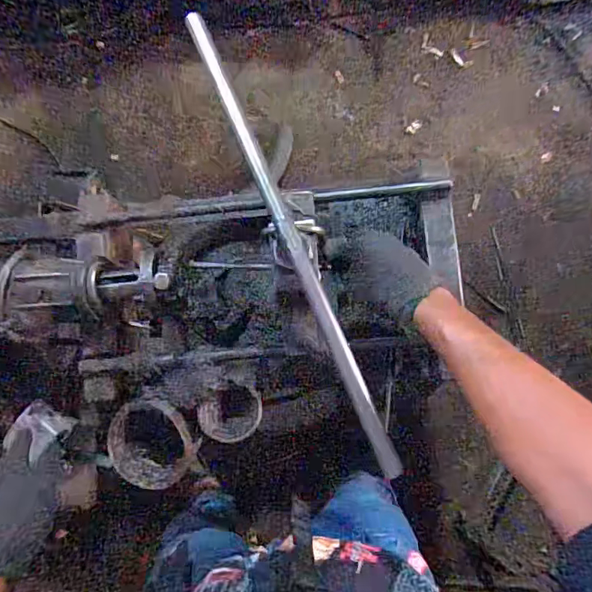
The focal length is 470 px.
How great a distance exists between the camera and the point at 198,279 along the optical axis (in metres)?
0.644

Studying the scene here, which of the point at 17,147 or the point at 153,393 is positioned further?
the point at 17,147

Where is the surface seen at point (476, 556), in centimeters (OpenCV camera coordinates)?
(14.2, 20.4, 37.0)

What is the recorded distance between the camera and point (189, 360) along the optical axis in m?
0.655

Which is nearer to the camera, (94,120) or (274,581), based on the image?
(274,581)

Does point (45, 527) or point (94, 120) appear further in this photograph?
point (94, 120)

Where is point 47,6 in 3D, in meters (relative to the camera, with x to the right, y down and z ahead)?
(-0.762, -0.888, 1.451)

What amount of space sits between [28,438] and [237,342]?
0.352 m

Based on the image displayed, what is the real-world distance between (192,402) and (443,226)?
0.417 meters

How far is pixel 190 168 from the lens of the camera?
144.7 cm

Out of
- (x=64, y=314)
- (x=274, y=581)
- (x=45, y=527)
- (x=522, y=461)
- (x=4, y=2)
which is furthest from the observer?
(x=4, y=2)

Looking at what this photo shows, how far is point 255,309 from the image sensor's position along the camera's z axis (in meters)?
0.665

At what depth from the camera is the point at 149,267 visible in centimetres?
58.0

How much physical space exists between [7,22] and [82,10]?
0.228 meters

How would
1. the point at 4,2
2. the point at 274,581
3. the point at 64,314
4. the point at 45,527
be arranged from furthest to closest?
the point at 4,2, the point at 45,527, the point at 64,314, the point at 274,581

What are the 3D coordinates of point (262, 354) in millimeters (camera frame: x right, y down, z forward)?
(-47, 82, 668)

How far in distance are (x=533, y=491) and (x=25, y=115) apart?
173.5cm

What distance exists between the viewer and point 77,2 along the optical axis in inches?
56.61

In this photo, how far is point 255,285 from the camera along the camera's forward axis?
2.170 feet

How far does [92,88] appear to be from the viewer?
4.857ft

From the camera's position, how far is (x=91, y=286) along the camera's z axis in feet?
1.966

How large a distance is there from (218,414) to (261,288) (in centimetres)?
18.8

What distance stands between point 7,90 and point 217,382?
139.6 cm
